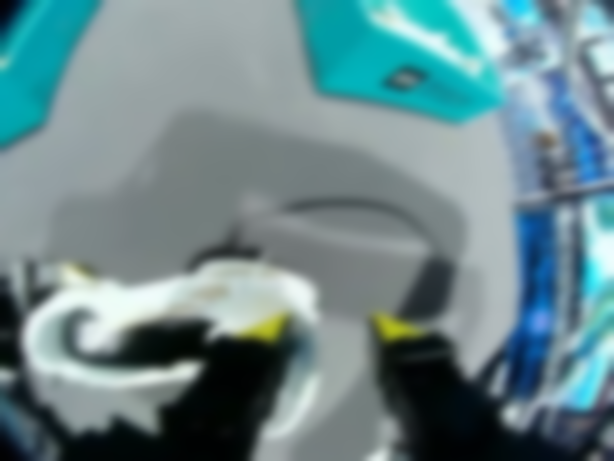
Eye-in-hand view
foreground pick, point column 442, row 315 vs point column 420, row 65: point column 420, row 65
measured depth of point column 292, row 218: 27.3 cm
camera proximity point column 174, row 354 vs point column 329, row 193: point column 174, row 354
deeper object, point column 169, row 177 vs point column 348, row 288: point column 348, row 288
